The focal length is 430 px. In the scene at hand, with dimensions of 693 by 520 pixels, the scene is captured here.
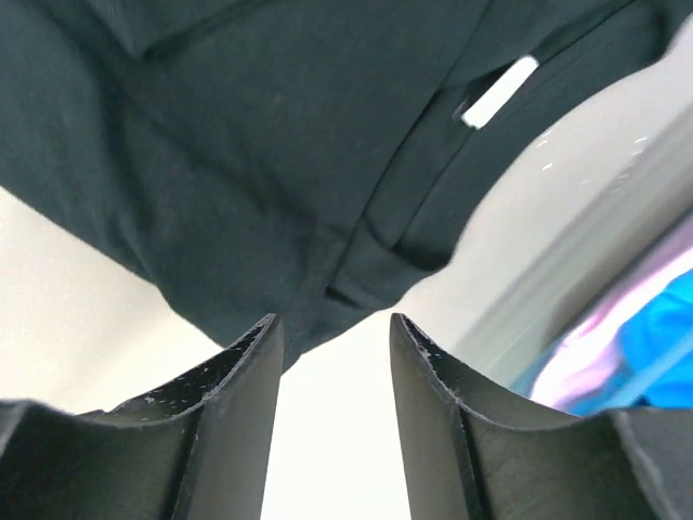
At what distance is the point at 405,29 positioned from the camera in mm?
159

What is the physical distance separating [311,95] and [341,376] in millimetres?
147

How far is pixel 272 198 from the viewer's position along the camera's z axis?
0.182 meters

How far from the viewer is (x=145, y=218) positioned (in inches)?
6.85

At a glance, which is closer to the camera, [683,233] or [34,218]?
[34,218]

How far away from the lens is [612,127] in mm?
198

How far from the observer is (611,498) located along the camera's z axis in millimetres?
33

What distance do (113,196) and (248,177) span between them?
0.174 feet

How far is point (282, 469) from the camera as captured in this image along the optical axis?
26.0cm

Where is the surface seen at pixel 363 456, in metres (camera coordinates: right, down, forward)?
(0.011, 0.121, 0.266)

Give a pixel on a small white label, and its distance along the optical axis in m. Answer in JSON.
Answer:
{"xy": [496, 92], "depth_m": 0.175}

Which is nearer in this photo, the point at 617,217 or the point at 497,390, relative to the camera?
the point at 497,390

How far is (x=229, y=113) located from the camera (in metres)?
0.165

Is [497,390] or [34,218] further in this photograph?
[34,218]

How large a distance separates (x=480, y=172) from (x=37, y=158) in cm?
18.1

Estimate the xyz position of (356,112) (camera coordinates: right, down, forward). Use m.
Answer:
(0.004, -0.061, 0.171)

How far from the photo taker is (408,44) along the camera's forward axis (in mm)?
162

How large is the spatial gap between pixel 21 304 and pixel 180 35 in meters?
0.139
